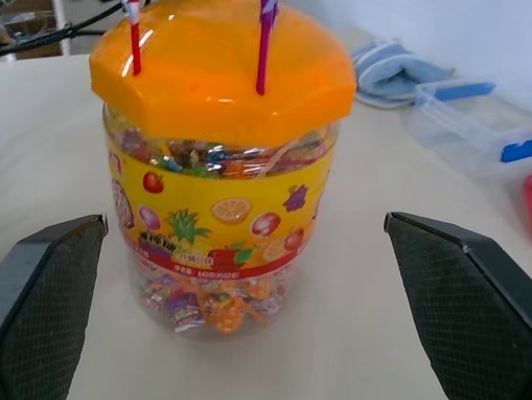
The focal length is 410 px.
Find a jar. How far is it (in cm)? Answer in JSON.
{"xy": [210, 189], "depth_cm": 19.6}
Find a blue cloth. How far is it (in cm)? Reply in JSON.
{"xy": [389, 71], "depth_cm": 62.8}
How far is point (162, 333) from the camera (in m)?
0.290
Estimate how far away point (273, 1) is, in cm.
14.4
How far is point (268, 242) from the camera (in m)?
0.226
